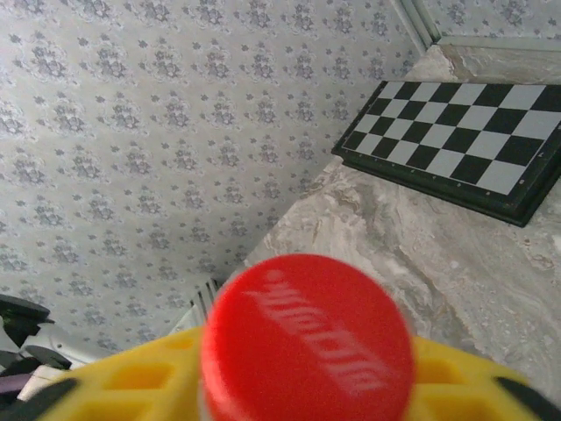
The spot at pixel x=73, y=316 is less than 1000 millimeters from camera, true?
Yes.
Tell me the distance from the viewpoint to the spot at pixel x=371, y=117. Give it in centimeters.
~64.3 centimeters.
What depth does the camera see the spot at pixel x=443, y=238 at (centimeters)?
~47.0 centimeters.
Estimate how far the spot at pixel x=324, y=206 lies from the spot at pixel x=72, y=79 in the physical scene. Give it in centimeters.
~48.1 centimeters.
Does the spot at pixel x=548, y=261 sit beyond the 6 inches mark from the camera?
Yes.
